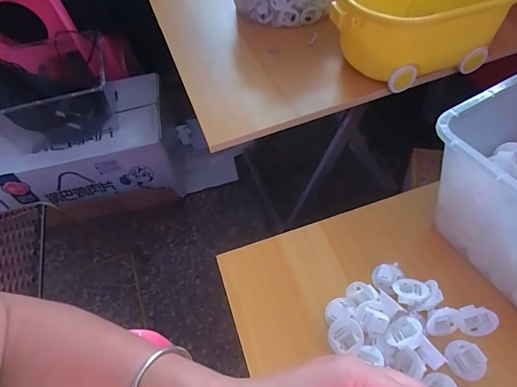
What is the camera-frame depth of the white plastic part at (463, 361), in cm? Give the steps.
Edge pixels: (446, 360), (487, 360)
Real size across the view ~ 3.7 cm
Size in the image = 487 - 446 = 41 px
Focal length ~ 360 px
Depth = focal length * real size / size in the image = 360 * 3.7 / 41 = 32.5 cm
